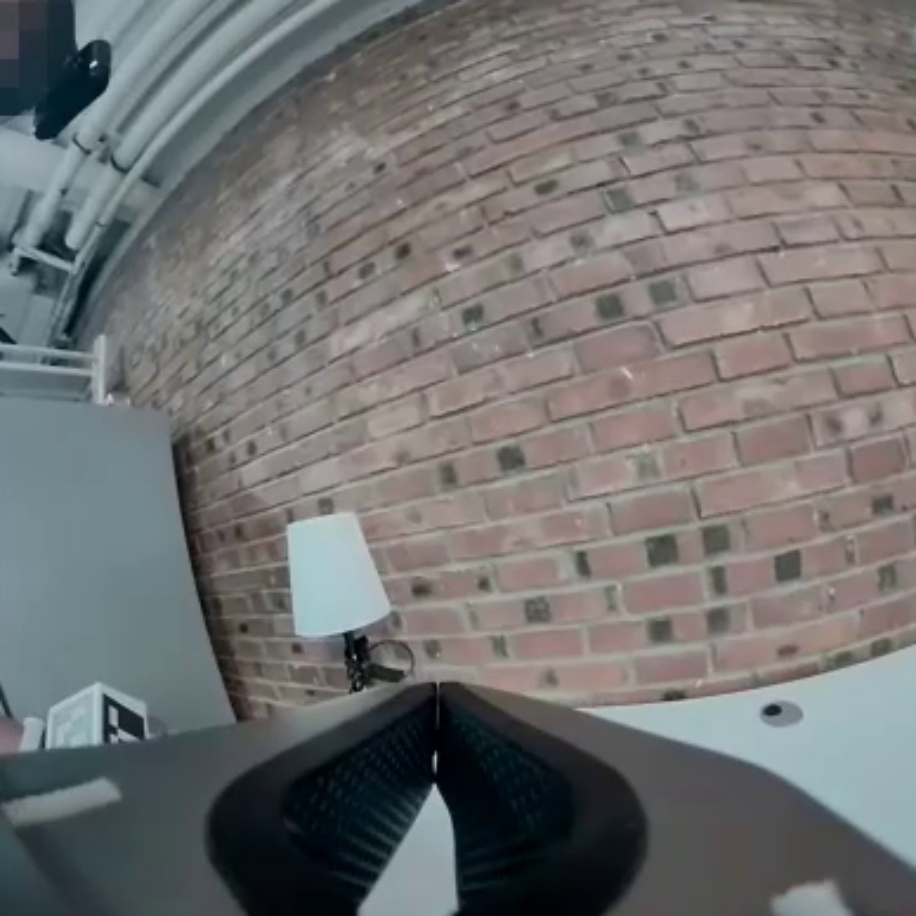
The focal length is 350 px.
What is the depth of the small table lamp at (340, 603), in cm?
54.1
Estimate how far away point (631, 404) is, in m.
0.444
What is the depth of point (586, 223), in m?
0.432
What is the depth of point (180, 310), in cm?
84.8
